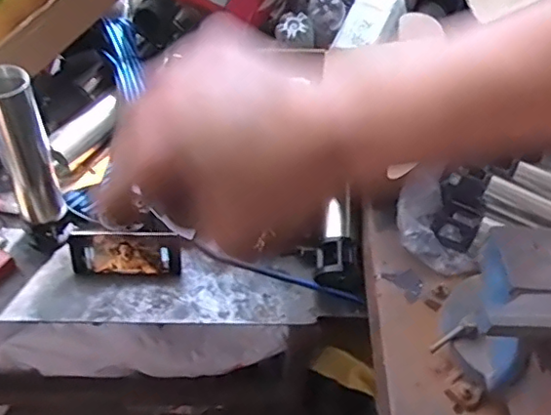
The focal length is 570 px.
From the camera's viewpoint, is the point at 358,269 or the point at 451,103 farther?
the point at 358,269

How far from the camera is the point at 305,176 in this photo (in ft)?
0.785

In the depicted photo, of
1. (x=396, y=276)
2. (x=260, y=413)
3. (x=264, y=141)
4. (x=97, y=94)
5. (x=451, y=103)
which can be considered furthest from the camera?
(x=260, y=413)

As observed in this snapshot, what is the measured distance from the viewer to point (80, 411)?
1272 millimetres

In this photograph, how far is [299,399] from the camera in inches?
50.57

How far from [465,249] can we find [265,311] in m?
0.299

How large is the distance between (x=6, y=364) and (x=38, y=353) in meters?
0.095

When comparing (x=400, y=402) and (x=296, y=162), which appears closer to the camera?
(x=296, y=162)

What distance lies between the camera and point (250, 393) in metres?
1.315

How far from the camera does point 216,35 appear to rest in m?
0.264

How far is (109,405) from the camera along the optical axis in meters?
1.294

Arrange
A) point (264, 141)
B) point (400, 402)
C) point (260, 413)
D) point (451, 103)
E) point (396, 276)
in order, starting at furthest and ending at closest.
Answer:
1. point (260, 413)
2. point (396, 276)
3. point (400, 402)
4. point (264, 141)
5. point (451, 103)

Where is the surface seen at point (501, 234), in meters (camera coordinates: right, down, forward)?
(0.254, 0.031, 0.643)

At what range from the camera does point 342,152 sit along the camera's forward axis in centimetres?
23.2

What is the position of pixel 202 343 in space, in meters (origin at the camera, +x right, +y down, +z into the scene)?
(-0.147, 0.273, 1.135)

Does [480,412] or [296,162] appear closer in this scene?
[296,162]

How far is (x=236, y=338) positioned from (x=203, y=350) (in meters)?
0.071

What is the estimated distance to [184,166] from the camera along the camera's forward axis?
0.235 meters

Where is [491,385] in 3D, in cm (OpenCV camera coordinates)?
(23.5, 19.3, 61.8)

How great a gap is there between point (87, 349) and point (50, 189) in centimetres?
43.3

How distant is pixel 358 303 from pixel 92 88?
0.599 metres

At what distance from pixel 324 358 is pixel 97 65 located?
29.00 inches

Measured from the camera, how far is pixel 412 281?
76.3cm
